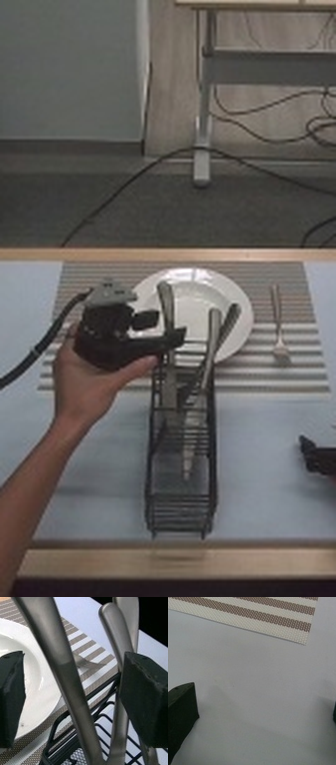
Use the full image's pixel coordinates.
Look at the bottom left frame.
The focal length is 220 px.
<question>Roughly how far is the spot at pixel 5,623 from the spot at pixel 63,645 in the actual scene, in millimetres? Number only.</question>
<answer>260</answer>
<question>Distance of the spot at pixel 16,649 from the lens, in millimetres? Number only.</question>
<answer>314</answer>
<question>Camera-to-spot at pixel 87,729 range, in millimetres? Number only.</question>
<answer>116</answer>
